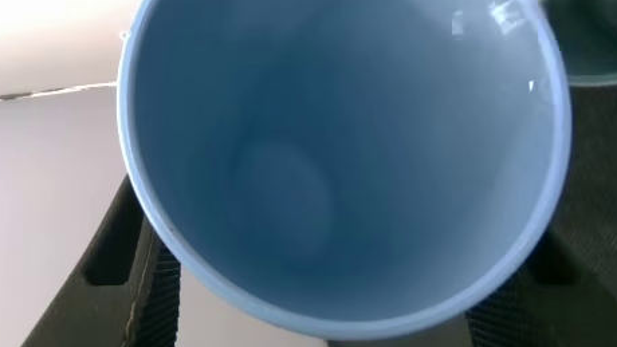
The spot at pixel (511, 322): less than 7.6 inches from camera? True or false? true
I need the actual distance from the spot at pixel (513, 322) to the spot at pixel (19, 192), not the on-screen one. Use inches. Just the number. 16.4
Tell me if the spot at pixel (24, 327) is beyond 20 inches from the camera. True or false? false
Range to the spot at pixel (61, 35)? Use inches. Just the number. 13.4
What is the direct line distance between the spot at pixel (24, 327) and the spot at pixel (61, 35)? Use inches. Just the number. 9.7
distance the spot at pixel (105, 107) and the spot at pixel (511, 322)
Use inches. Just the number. 16.0
